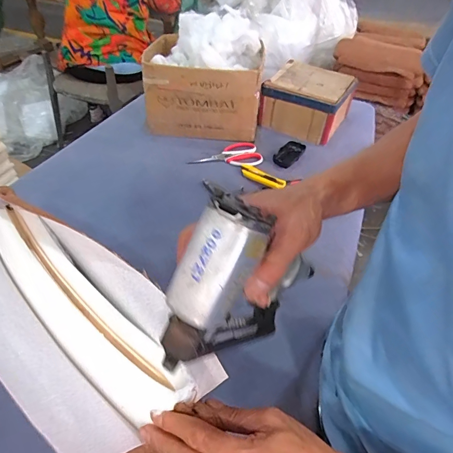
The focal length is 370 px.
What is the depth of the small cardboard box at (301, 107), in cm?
107.3
